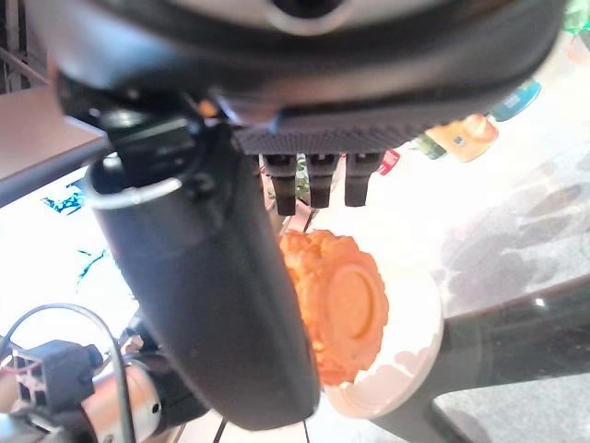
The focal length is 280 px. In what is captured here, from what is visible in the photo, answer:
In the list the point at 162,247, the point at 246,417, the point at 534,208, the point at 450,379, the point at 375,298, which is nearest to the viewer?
the point at 162,247

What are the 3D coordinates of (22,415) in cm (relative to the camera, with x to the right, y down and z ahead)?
(-18.8, 12.9, 19.1)

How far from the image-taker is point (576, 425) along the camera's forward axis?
6.62 inches

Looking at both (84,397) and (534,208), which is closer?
(84,397)

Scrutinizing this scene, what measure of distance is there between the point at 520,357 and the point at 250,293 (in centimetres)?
19.5

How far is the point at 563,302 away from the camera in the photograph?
16.1 centimetres

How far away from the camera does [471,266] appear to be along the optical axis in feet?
1.10

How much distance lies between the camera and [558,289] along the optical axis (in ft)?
0.55

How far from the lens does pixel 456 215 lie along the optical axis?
1.311 ft

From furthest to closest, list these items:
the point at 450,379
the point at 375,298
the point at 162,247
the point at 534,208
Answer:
1. the point at 534,208
2. the point at 450,379
3. the point at 375,298
4. the point at 162,247

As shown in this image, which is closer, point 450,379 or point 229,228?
point 229,228

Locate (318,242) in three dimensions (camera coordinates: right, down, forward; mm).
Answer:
(12, 5, 130)

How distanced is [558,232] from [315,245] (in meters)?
0.28

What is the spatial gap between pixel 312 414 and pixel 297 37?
0.370 ft

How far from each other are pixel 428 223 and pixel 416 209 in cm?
6.0

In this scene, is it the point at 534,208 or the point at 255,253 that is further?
the point at 534,208

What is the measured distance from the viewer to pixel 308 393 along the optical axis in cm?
9.7

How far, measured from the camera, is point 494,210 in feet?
1.15

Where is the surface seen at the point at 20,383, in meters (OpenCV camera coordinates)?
(-0.215, 0.120, 0.219)

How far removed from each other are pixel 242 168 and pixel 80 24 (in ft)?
0.11

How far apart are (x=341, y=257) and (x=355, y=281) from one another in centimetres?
1.3

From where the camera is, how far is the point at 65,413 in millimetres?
195

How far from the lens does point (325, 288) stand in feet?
0.40
